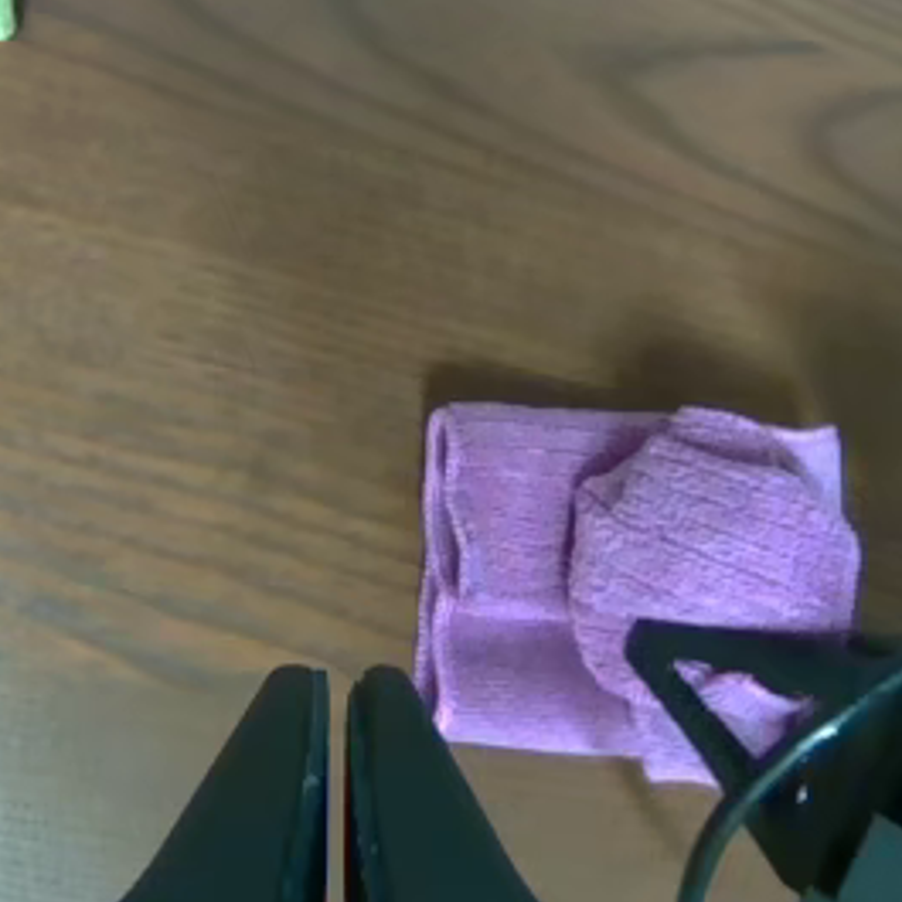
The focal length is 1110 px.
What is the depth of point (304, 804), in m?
0.070
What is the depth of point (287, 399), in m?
0.373
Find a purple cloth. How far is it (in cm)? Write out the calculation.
Pixel: (607, 515)
Endpoints: (424, 579), (852, 606)
Span in pixels = √((852 - 424)² + (606 - 579)²) = 429 px
Actual span ≈ 12.9 cm
Distance = focal length × actual span / span in pixels = 1110 × 12.9 / 429 = 33.4 cm
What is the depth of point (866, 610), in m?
0.407
